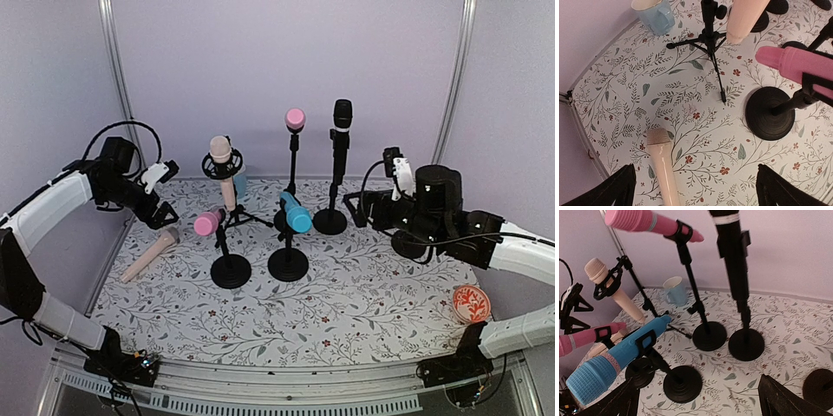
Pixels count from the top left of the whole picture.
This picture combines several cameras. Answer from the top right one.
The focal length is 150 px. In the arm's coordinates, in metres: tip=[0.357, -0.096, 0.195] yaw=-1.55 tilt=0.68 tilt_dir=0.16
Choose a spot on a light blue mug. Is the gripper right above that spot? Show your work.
Light blue mug: pixel (655, 13)
Where the gripper would land: (706, 149)
Offset right in the image ≈ -0.092 m
Offset up in the image ≈ 0.268 m
Image right, in the arm's axes = (cos(yaw), sin(yaw)) = (cos(-1.55), sin(-1.55)) = (0.021, -1.000)
Image up, in the arm's axes = (-sin(yaw), cos(yaw)) = (1.000, 0.021)
Move = offset right * image right + offset up * image up = -0.092 * (0.021, -1.000) + 0.268 * (1.000, 0.021) = (0.266, 0.098) m
Goal = tip + move = (0.357, -0.096) + (0.266, 0.098) = (0.623, 0.002) m
Length of the move = sqrt(0.266^2 + 0.098^2) = 0.283 m
Lined up (within 0.02 m)? 0.283 >= 0.02, so no
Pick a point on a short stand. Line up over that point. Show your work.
Short stand: pixel (769, 116)
Where the gripper would land: (706, 149)
Offset right in the image ≈ 0.129 m
Offset up in the image ≈ 0.059 m
Image right, in the arm's axes = (cos(yaw), sin(yaw)) = (cos(-1.55), sin(-1.55)) = (0.021, -1.000)
Image up, in the arm's axes = (-sin(yaw), cos(yaw)) = (1.000, 0.021)
Move = offset right * image right + offset up * image up = 0.129 * (0.021, -1.000) + 0.059 * (1.000, 0.021) = (0.062, -0.128) m
Goal = tip + move = (0.357, -0.096) + (0.062, -0.128) = (0.419, -0.224) m
Length of the move = sqrt(0.062^2 + (-0.128)^2) = 0.142 m
Lined up before moving (within 0.02 m)? 0.142 >= 0.02, so no
